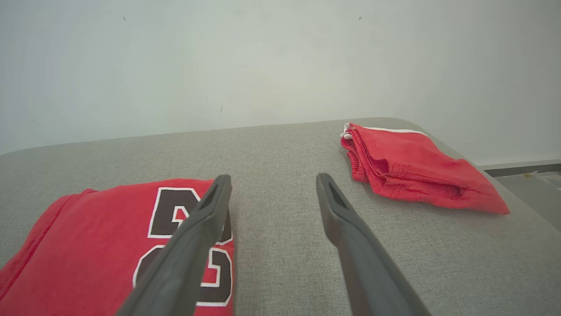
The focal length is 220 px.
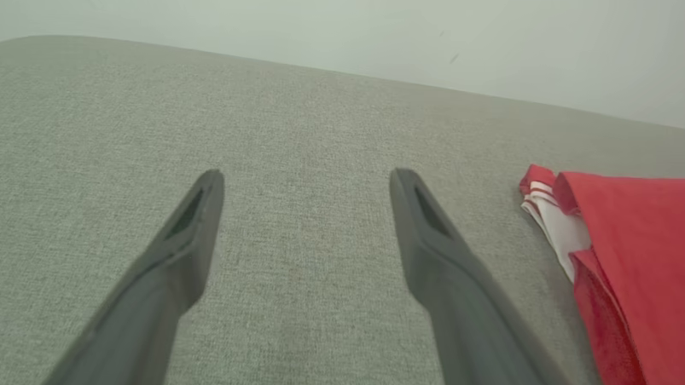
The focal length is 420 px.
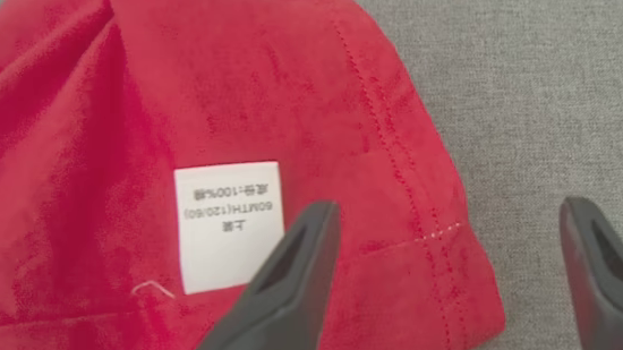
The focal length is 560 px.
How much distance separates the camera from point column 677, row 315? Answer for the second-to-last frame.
About 0.224 metres
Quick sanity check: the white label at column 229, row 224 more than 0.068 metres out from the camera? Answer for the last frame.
Yes
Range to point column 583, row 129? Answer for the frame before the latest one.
About 0.484 metres
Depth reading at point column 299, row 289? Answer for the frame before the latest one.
About 0.222 metres
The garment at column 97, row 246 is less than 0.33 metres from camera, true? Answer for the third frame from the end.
Yes
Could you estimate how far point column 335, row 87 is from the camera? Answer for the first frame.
About 0.607 metres
